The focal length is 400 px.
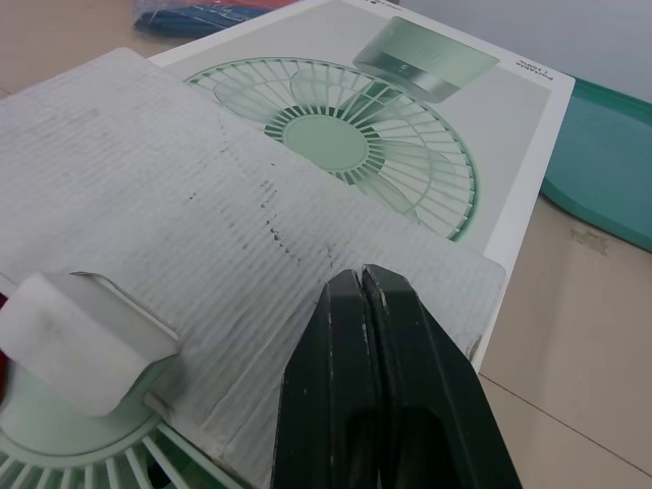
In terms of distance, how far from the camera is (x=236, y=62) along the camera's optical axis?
163mm

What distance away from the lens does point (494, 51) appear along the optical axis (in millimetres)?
219

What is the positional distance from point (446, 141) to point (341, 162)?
0.05 m

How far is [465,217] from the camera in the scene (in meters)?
0.13

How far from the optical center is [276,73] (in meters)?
0.16

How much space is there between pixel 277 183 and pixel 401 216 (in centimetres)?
3.8

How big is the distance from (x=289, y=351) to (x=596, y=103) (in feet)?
1.69

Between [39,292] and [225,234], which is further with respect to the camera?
[225,234]

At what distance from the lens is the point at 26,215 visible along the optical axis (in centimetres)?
9.9

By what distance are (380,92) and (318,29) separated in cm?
5.6

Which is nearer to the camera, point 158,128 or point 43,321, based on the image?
point 43,321

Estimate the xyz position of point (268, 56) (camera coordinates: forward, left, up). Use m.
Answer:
(0.171, 0.024, 0.081)

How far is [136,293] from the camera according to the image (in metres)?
0.09

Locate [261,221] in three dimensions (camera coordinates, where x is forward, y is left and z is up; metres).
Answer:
(0.113, 0.018, 0.007)

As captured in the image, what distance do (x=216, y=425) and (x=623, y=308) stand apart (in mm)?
265

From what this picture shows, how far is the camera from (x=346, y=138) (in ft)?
0.48

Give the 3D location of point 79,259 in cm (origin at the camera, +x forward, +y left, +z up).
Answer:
(9.3, 5.6, -0.2)

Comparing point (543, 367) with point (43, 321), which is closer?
point (43, 321)

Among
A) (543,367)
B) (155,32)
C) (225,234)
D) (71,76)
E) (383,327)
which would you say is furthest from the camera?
(155,32)

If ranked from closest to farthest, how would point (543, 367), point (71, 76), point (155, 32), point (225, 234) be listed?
1. point (225, 234)
2. point (71, 76)
3. point (543, 367)
4. point (155, 32)

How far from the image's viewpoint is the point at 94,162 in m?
0.11

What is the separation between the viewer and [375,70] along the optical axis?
0.589 feet

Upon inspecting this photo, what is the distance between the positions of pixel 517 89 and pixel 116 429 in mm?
210
